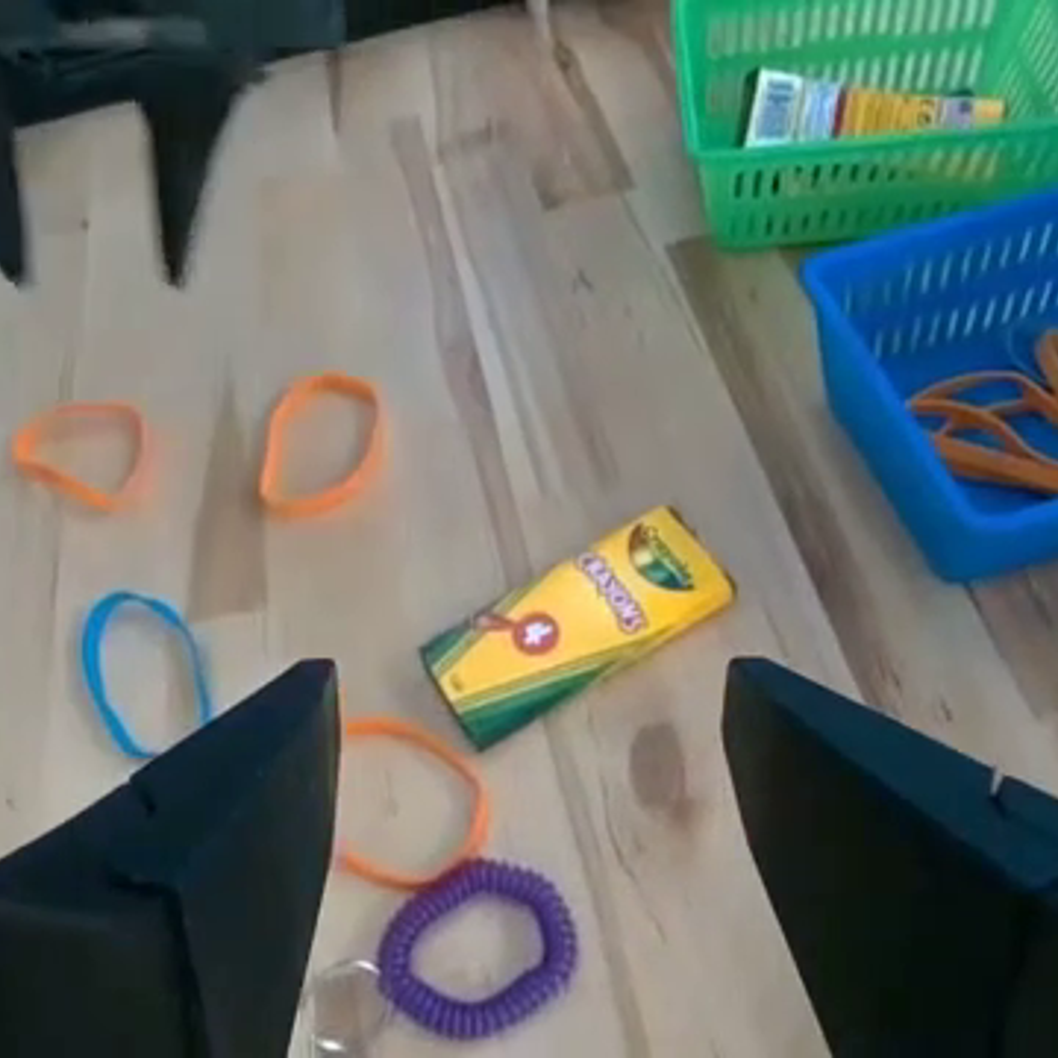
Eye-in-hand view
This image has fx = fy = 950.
Looking at the picture, what's the actual width of the yellow crayon box seen at (633, 592)? -> 3.9 centimetres
Estimate the real-world distance between the purple coil seen at (445, 1015) and the green basket seen at (1012, 48). -> 43.1 centimetres
I need the length of the yellow crayon box seen at (633, 592). -> 9.6 centimetres
which one closer to camera, the purple coil seen at (445, 1015) or the yellow crayon box seen at (633, 592)? -> The purple coil
